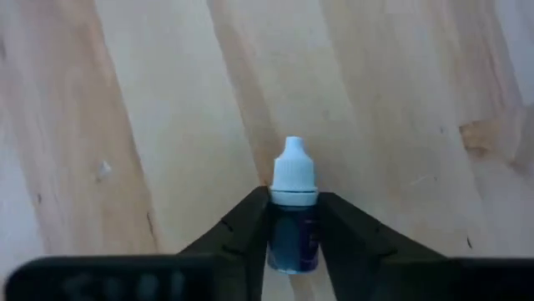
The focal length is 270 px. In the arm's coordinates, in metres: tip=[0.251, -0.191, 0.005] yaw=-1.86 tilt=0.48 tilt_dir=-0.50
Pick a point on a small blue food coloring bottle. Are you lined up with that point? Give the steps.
Small blue food coloring bottle: at (291, 219)
Going straight down, the gripper lands at: (294, 202)
Gap right in the picture ≈ -0.004 m
Gap up in the picture ≈ -0.005 m
Picture right, in the arm's axes = (cos(yaw), sin(yaw)) = (cos(-1.86), sin(-1.86)) = (-0.285, -0.958)
Picture up, in the arm's axes = (-sin(yaw), cos(yaw)) = (0.958, -0.285)
Move = gap right · picture right + gap up · picture up = -0.004 · (-0.285, -0.958) + (-0.005) · (0.958, -0.285) = (-0.004, 0.005) m
Goal = tip + move = (0.251, -0.191) + (-0.004, 0.005) = (0.247, -0.186) m
Distance to move = √((-0.004)² + 0.005²) = 0.006 m
Lined up (within 0.02 m)? 0.006 < 0.02, so yes
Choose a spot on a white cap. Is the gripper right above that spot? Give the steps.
White cap: at (294, 170)
Going straight down, the gripper lands at: (294, 202)
Gap right in the picture ≈ -0.002 m
Gap up in the picture ≈ 0.012 m
Picture right, in the arm's axes = (cos(yaw), sin(yaw)) = (cos(-1.86), sin(-1.86)) = (-0.285, -0.958)
Picture up, in the arm's axes = (-sin(yaw), cos(yaw)) = (0.958, -0.285)
Move = gap right · picture right + gap up · picture up = -0.002 · (-0.285, -0.958) + 0.012 · (0.958, -0.285) = (0.012, -0.002) m
Goal = tip + move = (0.251, -0.191) + (0.012, -0.002) = (0.263, -0.193) m
Distance to move = √(0.012² + (-0.002)²) = 0.012 m
Lined up (within 0.02 m)? 0.012 < 0.02, so yes
